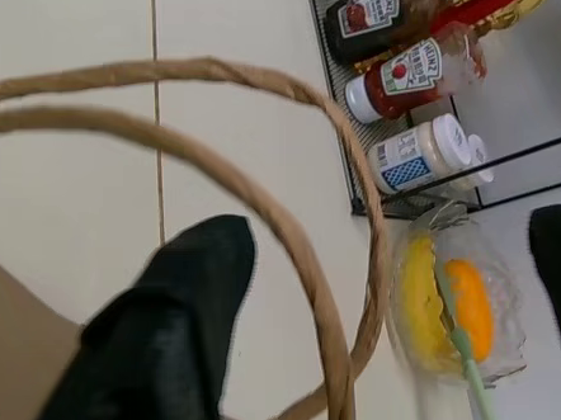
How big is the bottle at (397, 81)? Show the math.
Physical span: about 14.6 cm
Opposite edges: (346, 103), (479, 47)
Apparent span = sqrt((479 - 346)^2 + (103 - 47)^2) = 144 px
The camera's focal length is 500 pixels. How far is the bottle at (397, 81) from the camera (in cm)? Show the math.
Depth = focal length * physical span / apparent span = 500 * 14.6 / 144 = 50.7 cm
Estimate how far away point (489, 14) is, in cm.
49.7
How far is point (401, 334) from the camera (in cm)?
46.9
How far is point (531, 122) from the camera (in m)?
0.585
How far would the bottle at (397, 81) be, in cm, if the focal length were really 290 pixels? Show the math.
Depth = focal length * physical span / apparent span = 290 * 14.6 / 144 = 29.4 cm
